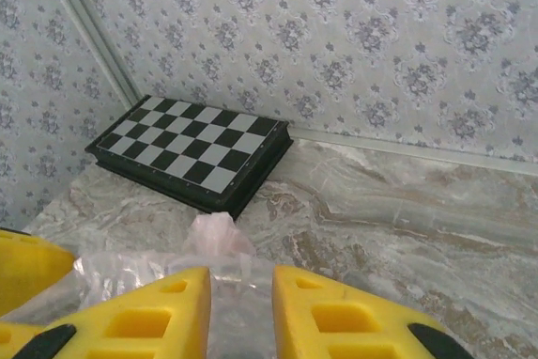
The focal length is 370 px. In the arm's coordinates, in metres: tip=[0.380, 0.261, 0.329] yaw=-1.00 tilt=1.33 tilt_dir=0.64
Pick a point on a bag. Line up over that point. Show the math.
Bag: at (115, 275)
Going straight down, the gripper lands: below the image
Gap right in the image ≈ -0.067 m
Gap up in the image ≈ 0.037 m
Image right, in the arm's axes = (cos(yaw), sin(yaw)) = (cos(-1.00), sin(-1.00)) = (0.540, -0.841)
Image up, in the arm's axes = (-sin(yaw), cos(yaw)) = (0.841, 0.540)
Move = gap right × image right + gap up × image up = -0.067 × (0.540, -0.841) + 0.037 × (0.841, 0.540) = (-0.005, 0.076) m
Goal = tip + move = (0.380, 0.261) + (-0.005, 0.076) = (0.375, 0.337) m
Length of the move = √((-0.005)² + 0.076²) = 0.076 m
Lined up already (within 0.02 m)? 0.076 ≥ 0.02, so no
